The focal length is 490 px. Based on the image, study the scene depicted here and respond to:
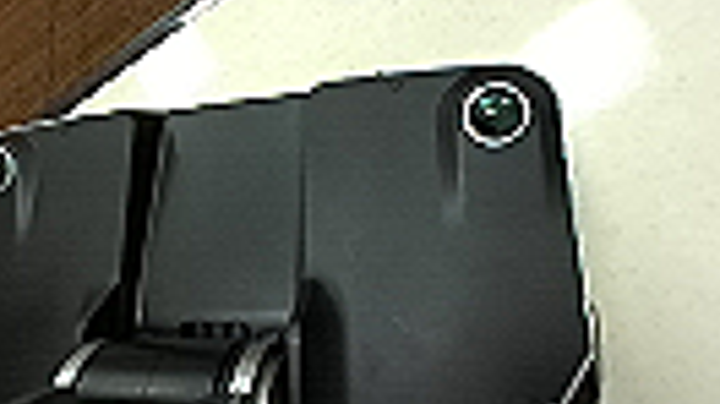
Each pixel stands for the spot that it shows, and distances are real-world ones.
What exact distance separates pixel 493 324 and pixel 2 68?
0.963m

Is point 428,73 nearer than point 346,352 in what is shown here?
No

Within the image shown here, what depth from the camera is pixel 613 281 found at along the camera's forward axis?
25.55 inches

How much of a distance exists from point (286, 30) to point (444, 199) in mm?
475

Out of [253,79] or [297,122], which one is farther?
[253,79]

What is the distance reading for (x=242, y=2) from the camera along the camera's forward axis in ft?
2.554

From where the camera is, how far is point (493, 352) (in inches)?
15.03

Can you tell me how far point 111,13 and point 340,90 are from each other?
600 millimetres

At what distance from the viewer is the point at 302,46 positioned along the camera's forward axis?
75.3 cm

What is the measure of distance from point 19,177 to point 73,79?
0.378m

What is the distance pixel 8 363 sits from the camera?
470 mm

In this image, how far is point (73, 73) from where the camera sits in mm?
830

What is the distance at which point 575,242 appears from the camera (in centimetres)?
39.6

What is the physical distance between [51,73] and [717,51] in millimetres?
1018

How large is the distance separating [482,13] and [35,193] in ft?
2.039

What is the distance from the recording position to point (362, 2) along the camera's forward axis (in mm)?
747

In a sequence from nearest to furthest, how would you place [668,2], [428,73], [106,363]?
[106,363]
[428,73]
[668,2]

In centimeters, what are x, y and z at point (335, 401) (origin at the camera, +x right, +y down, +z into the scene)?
(-1.9, 15.5, 38.1)

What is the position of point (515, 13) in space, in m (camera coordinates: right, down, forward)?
(0.216, -0.264, 0.708)

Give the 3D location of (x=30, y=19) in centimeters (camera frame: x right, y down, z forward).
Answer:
(-60.7, -33.8, 86.1)

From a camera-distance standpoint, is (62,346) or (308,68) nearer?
(62,346)

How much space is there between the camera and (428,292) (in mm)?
396

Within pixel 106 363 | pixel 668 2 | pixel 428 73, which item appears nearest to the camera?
pixel 106 363
